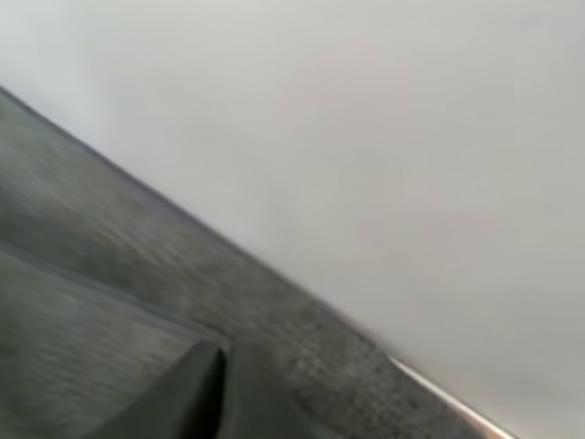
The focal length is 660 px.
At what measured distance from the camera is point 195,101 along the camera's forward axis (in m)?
0.160

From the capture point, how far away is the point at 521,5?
124 millimetres

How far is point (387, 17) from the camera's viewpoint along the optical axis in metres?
0.136

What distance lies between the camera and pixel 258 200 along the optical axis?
0.161m

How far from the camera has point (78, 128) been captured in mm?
173

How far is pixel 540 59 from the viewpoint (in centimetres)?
12.8

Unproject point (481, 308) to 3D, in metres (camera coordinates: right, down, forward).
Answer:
(0.043, 0.020, 0.149)

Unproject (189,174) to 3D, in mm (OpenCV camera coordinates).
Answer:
(-26, -12, 166)

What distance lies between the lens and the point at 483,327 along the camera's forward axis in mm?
150

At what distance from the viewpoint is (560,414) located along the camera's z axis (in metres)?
0.148

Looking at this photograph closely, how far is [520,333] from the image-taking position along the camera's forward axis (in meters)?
0.147

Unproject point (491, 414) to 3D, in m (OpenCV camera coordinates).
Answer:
(0.046, 0.045, 0.152)
